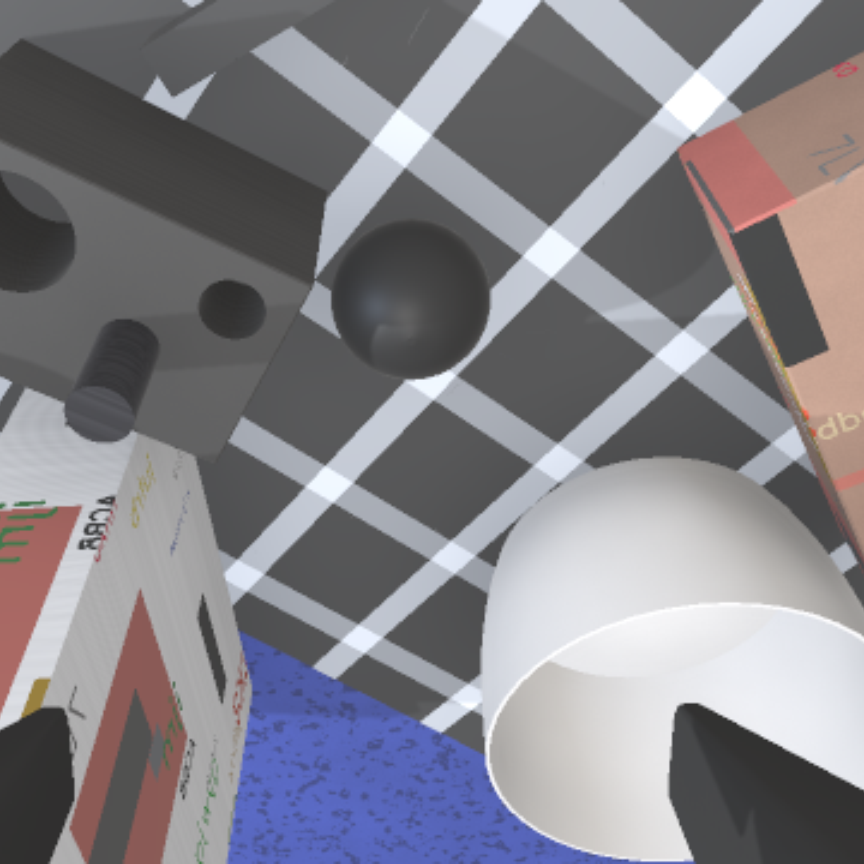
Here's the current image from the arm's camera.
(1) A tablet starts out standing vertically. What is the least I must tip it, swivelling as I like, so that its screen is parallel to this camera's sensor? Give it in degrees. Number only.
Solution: 54
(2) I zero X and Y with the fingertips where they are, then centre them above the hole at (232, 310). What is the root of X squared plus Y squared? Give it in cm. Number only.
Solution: 3.7
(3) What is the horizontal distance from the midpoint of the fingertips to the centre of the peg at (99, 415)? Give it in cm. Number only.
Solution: 6.5
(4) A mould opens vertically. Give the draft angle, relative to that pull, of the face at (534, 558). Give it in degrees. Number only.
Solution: 7
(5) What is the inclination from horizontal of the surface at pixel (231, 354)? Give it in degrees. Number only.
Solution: 0
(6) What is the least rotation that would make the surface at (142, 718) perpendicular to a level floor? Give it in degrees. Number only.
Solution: 0
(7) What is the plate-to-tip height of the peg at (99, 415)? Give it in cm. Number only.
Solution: 2.9
